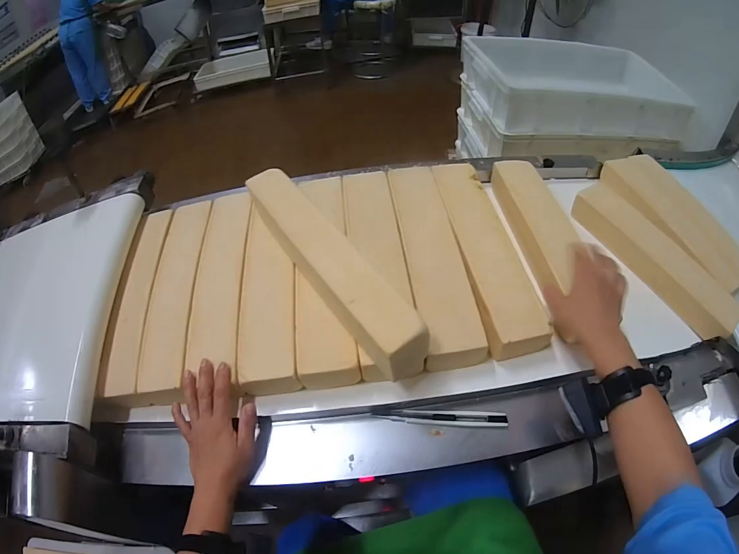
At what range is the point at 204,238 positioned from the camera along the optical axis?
63.3cm

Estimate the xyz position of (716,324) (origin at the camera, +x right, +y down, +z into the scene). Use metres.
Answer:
(0.537, 0.063, 0.460)

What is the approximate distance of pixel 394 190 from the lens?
2.181 ft

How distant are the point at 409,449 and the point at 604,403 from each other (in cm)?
23.2

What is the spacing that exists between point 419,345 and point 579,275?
0.767 feet

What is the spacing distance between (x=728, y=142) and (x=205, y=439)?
1.57 metres

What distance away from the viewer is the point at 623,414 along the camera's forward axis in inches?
13.60

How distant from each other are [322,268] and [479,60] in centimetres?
86.2

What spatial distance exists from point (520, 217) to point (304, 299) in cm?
36.2

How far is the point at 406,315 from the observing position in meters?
0.41

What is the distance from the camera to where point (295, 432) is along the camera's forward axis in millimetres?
472

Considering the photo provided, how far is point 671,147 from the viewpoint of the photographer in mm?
1053

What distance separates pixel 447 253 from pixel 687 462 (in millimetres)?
411

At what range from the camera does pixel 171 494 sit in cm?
58.5

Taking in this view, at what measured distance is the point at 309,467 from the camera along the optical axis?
44.3 centimetres

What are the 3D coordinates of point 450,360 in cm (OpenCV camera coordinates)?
(9.9, 10.3, 48.8)

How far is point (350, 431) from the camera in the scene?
0.46 meters

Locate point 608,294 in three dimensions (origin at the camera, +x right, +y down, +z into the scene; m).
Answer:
(0.292, 0.017, 0.438)
